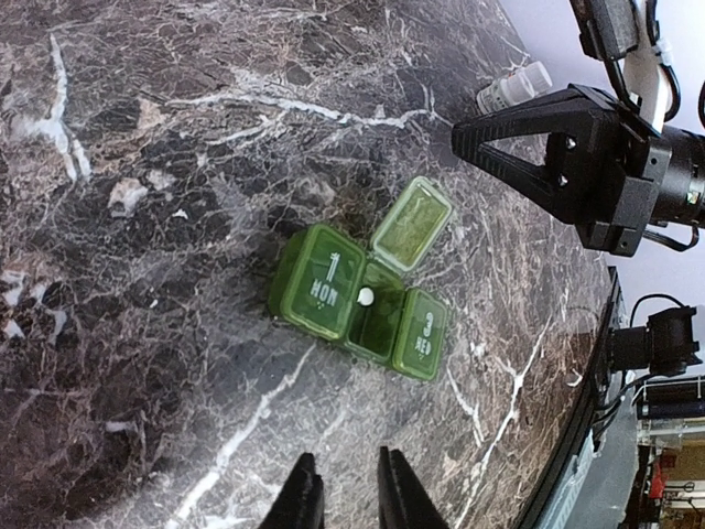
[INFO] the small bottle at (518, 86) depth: 0.275 metres
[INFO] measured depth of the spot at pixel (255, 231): 0.154 metres
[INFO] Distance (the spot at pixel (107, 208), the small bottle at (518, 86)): 0.312 metres
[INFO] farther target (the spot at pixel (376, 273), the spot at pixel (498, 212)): the spot at pixel (498, 212)
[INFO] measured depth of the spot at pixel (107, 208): 0.116 metres
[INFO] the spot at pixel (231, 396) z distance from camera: 0.135 metres
